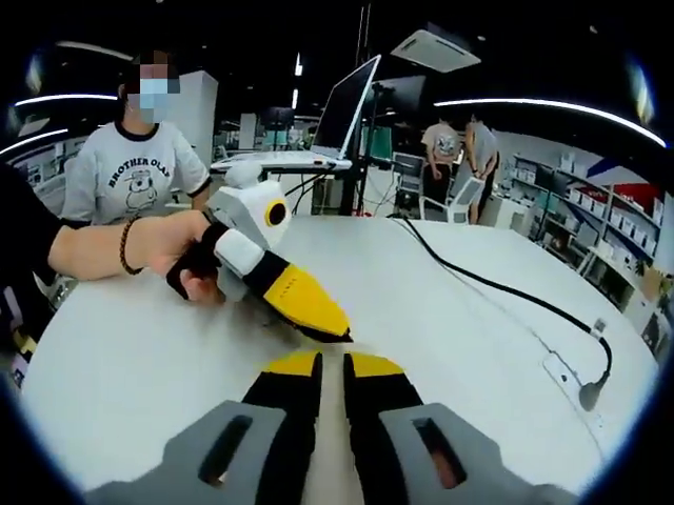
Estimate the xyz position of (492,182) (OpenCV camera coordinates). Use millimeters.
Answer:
(2075, -908, 2262)

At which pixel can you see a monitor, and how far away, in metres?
[349, 106], 0.401 metres

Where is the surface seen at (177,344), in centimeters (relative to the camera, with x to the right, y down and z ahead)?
(-13.2, 7.9, 14.2)

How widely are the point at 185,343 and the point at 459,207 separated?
82.14 inches

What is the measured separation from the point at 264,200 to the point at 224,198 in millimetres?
37

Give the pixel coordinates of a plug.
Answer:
(592, 395)

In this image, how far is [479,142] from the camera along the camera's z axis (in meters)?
1.896

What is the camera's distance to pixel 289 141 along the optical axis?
3561 millimetres

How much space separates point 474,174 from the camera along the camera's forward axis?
6.670 ft

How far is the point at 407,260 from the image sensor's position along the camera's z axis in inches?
13.03

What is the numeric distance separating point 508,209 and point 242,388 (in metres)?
3.331

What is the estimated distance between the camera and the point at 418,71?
8.445ft

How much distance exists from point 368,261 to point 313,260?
7.8cm

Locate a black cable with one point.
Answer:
(498, 286)

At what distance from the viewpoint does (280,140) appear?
3.447 m

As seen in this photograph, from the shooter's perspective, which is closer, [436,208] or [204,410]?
[204,410]

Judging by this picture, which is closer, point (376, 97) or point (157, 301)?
point (157, 301)

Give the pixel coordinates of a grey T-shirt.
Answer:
(138, 167)

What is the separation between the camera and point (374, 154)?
5.098 feet

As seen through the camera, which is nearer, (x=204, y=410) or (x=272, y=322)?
(x=204, y=410)

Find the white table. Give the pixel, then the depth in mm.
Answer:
(474,317), 216 mm

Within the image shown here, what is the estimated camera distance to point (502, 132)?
11.210 ft
